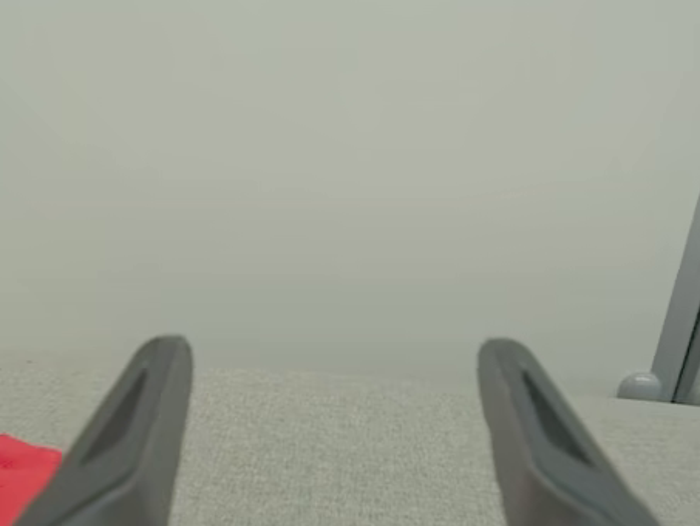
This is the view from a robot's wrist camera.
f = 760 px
Checking: how far is the surface at (x=158, y=447) from my camera right now?
Answer: It's roughly 8.4 centimeters from the lens.
i need the depth for the surface at (x=266, y=379)
Answer: Depth: 42.8 centimeters.
please estimate depth for the surface at (x=337, y=90)
Answer: About 65.4 centimeters.
Is the separation between the surface at (x=533, y=110) and the camera under 30 centimeters? Return a boolean.
Answer: false
Please report the distance between the lens and the surface at (x=434, y=508).
Answer: Somewhere near 31.5 centimeters.
